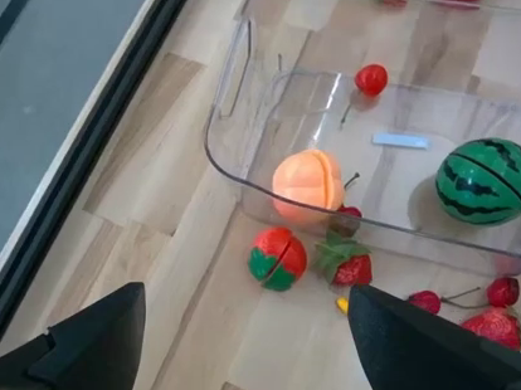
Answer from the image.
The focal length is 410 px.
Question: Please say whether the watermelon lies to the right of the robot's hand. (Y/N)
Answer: Y

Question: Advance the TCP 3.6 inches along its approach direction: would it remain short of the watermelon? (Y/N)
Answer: Y

